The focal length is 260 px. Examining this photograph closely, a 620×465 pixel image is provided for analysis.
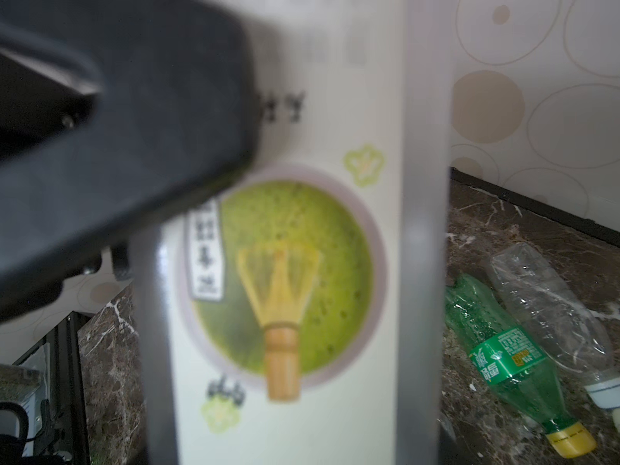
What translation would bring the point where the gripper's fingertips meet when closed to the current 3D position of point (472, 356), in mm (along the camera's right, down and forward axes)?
(176, 72, 187)

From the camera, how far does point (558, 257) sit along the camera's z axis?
0.342m

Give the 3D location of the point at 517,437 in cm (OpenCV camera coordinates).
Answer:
(20.6, 19.1, 26.7)

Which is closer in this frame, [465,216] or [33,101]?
[33,101]

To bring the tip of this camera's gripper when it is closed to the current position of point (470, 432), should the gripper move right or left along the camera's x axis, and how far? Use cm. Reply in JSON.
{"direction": "right", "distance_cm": 4.6}

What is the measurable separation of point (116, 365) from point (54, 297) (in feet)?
1.689

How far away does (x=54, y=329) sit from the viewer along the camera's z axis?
56.7 centimetres

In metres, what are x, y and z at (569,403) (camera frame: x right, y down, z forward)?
(0.260, 0.160, 0.270)

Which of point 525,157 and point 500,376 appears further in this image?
point 525,157

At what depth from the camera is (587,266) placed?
327 millimetres

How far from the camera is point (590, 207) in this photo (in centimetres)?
36.4

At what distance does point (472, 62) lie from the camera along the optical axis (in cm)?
35.6

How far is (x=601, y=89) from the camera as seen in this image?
0.936ft

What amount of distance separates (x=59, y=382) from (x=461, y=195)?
0.791m

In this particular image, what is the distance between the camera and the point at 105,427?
405 millimetres

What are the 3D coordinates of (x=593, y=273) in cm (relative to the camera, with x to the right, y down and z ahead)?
(33.8, 4.5, 32.2)

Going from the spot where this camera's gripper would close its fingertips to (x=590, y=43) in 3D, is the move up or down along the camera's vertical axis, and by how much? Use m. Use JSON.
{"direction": "up", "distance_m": 0.227}

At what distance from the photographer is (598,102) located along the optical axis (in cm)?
29.4

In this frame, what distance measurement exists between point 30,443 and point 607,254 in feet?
2.875

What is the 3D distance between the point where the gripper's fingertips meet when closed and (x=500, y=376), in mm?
259

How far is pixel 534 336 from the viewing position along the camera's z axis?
0.283 m

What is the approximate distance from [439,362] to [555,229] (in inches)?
16.64

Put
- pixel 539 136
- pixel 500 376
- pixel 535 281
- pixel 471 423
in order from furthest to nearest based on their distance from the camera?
pixel 539 136, pixel 535 281, pixel 500 376, pixel 471 423

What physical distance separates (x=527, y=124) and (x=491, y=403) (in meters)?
0.331

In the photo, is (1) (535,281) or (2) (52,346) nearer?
(1) (535,281)

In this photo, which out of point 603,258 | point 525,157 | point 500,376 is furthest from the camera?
point 525,157

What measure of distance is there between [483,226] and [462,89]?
0.192 metres
